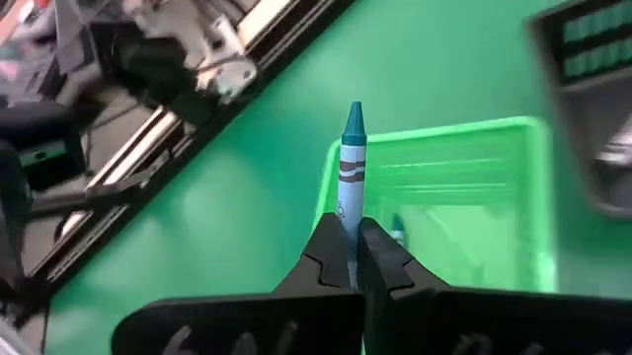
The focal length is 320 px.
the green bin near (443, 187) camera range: 21.0cm
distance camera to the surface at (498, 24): 23.8cm
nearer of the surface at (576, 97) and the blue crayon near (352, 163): The blue crayon near (352, 163)
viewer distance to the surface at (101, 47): 27.9cm
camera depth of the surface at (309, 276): 6.6cm
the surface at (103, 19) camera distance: 27.9cm
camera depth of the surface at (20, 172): 17.4cm
